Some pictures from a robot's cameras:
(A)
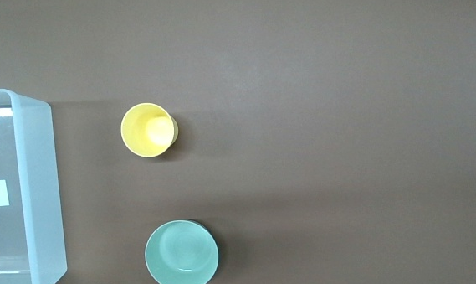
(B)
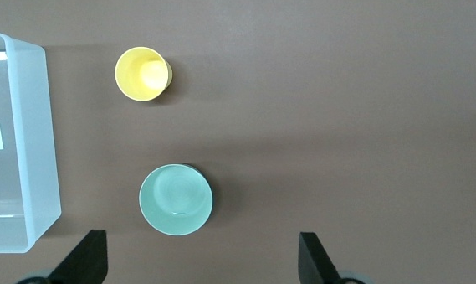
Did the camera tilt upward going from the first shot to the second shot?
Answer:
no
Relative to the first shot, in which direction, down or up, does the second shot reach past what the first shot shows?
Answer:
down
